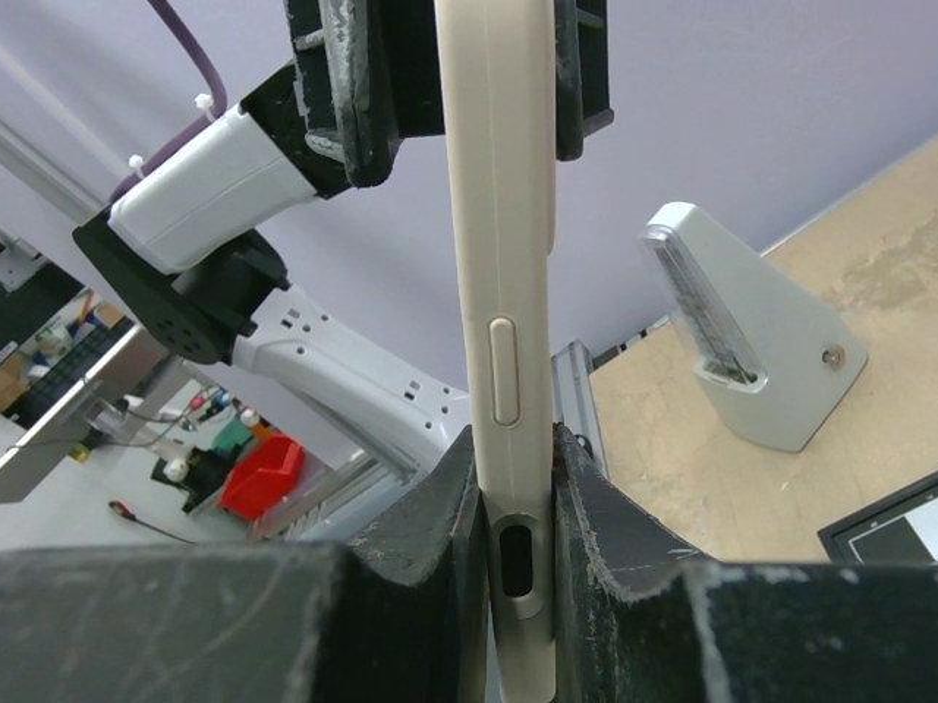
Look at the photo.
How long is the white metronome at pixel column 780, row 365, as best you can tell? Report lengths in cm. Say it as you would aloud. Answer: Seventeen centimetres.
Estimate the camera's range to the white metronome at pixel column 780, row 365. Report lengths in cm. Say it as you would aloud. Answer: Forty-seven centimetres.
